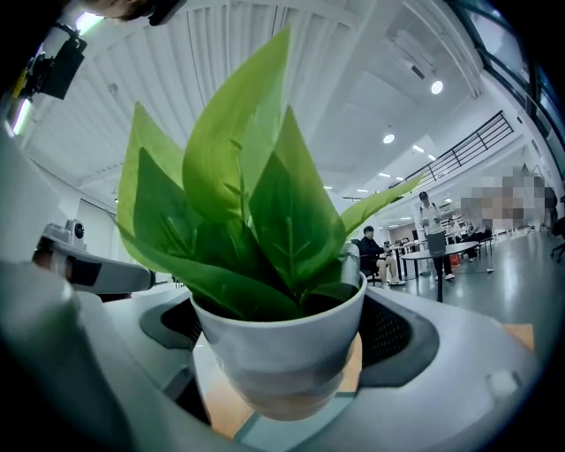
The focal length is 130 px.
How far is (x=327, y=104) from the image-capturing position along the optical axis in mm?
1105

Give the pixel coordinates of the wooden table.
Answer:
(220, 407)

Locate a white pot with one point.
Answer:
(277, 354)

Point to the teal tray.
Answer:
[265,434]

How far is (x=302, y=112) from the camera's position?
141.1 cm

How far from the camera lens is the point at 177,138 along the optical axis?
1.468 m
